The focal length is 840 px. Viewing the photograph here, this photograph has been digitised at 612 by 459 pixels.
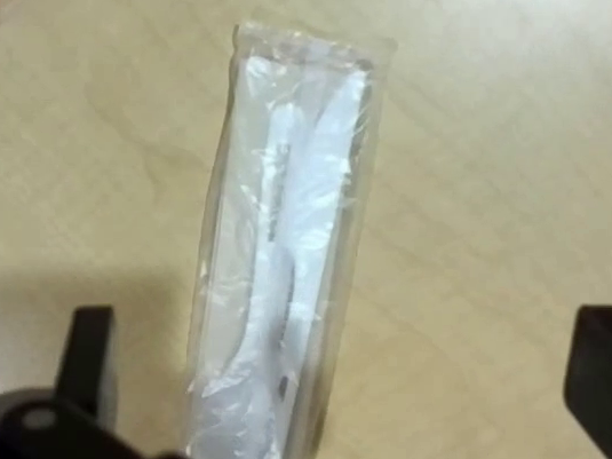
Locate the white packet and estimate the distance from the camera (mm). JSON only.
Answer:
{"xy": [279, 281], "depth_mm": 320}

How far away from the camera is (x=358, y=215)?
1.043ft

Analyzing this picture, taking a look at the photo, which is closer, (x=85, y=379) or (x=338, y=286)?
(x=85, y=379)

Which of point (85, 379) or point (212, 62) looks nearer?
point (85, 379)

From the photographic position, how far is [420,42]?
309mm

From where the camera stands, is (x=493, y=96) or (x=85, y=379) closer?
(x=85, y=379)

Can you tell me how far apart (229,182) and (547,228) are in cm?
11.7

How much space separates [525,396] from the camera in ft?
1.087

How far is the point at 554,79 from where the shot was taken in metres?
0.313

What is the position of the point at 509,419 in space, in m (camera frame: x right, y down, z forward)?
(0.077, 0.073, 0.333)

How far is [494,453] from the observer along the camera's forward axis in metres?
0.335

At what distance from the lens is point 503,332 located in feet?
1.074

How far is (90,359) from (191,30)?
0.198m

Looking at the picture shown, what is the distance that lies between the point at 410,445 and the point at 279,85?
0.148m

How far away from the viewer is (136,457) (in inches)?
4.08

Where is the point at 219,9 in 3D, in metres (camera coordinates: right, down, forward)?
(-0.032, -0.079, 0.304)

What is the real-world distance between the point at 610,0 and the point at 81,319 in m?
0.238

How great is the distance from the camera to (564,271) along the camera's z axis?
32.4 cm
